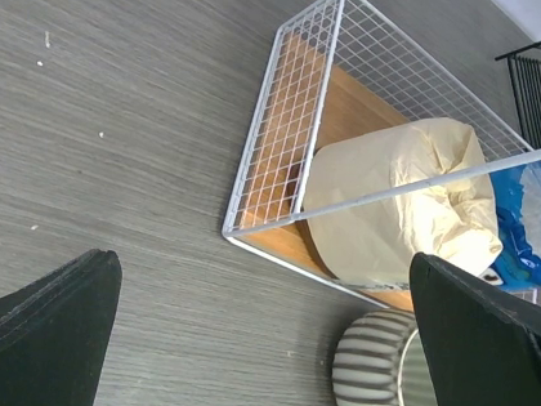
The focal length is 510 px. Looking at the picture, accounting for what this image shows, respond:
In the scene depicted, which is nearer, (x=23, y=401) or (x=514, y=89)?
(x=23, y=401)

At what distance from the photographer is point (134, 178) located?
335mm

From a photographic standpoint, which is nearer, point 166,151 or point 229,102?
point 166,151

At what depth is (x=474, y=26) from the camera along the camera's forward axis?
0.661 metres

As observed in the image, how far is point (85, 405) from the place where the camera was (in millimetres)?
122

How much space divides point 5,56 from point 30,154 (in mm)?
61

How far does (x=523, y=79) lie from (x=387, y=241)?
525mm

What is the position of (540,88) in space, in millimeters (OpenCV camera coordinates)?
(400, -170, 739)

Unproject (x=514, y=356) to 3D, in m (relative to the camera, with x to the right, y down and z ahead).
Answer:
(0.041, 0.026, 0.085)

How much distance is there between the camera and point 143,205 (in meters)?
0.335

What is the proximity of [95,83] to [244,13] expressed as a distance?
0.495ft

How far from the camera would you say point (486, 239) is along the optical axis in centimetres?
32.7

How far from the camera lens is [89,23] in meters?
0.335

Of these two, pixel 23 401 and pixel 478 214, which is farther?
pixel 478 214

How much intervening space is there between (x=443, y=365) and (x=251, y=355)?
26.2 centimetres

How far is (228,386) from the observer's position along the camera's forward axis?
0.350 m

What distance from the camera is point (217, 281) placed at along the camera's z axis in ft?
1.176

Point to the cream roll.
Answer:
[397, 201]
